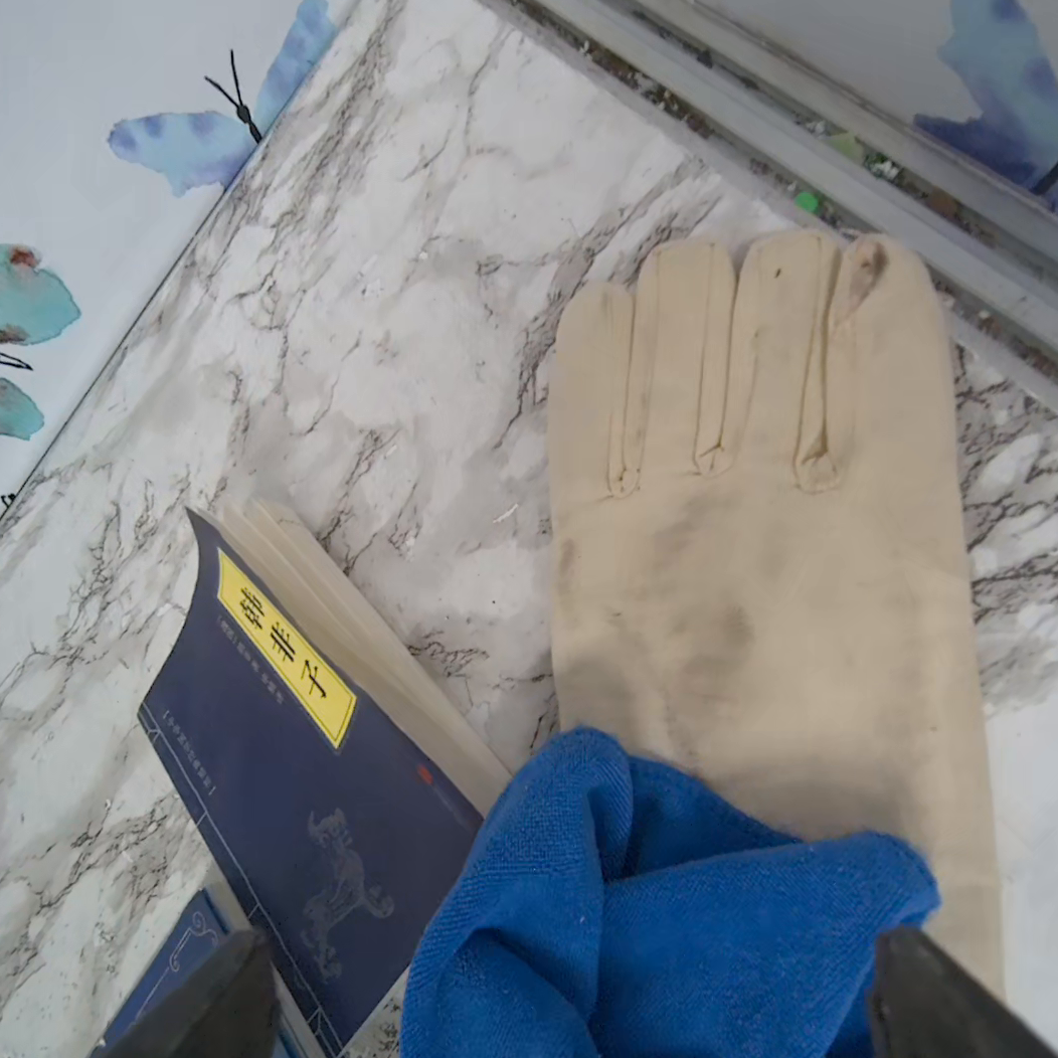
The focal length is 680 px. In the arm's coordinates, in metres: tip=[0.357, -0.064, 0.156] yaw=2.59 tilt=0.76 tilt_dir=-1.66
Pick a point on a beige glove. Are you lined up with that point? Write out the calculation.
Beige glove: pixel (753, 577)
Going straight down, the gripper lands at: (707, 853)
Gap right in the image ≈ 0.014 m
Gap up in the image ≈ 0.079 m
Image right, in the arm's axes = (cos(yaw), sin(yaw)) = (cos(2.59), sin(2.59)) = (-0.852, 0.524)
Image up, in the arm's axes = (-sin(yaw), cos(yaw)) = (-0.524, -0.852)
Move = gap right * image right + gap up * image up = 0.014 * (-0.852, 0.524) + 0.079 * (-0.524, -0.852) = (-0.053, -0.060) m
Goal = tip + move = (0.357, -0.064) + (-0.053, -0.060) = (0.304, -0.124) m
Distance to move = sqrt((-0.053)^2 + (-0.060)^2) = 0.080 m
Lined up (within 0.02 m)? 0.080 >= 0.02, so no
